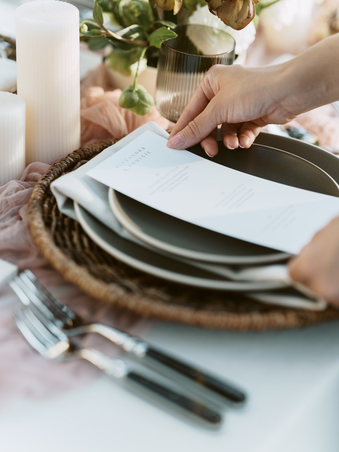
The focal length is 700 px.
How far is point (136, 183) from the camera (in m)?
0.628
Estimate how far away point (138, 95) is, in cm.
80.5
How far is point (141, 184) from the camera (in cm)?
62.8
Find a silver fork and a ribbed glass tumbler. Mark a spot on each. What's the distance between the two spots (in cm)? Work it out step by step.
Silver fork: at (116, 336), depth ≈ 53.6 cm
Ribbed glass tumbler: at (189, 64), depth ≈ 81.7 cm
Gap across the image ≈ 27.9 cm
Depth gap = 81.7 − 53.6 = 28.1 cm
Distance = √(gap across the image² + depth gap²) = √(27.9² + 28.1²) = 39.6 cm
